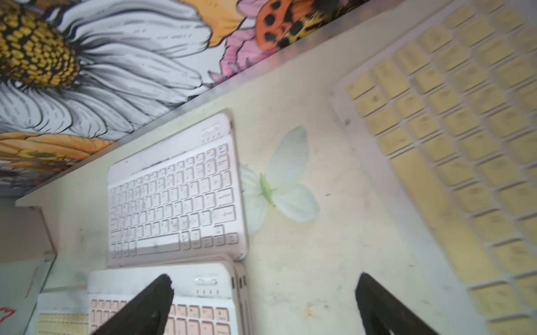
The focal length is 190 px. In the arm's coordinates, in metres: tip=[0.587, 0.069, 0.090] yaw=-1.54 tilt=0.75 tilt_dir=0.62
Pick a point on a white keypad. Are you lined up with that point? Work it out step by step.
White keypad: pixel (174, 196)
Spot straight below the gripper: (307, 248)
Error right in the image: about -0.169 m
Error up in the image: about 0.043 m
Image right, in the arm's axes = (cos(yaw), sin(yaw)) = (cos(-1.54), sin(-1.54)) = (0.031, -1.000)
Image up, in the arm's axes = (-sin(yaw), cos(yaw)) = (1.000, 0.031)
Move = error right * image right + error up * image up = -0.169 * (0.031, -1.000) + 0.043 * (1.000, 0.031) = (0.038, 0.170) m
Target = tip + move = (0.587, 0.069) + (0.038, 0.170) = (0.625, 0.239) m
Distance to move = sqrt(0.038^2 + 0.170^2) = 0.174 m
Lined up (within 0.02 m)? 0.174 >= 0.02, so no
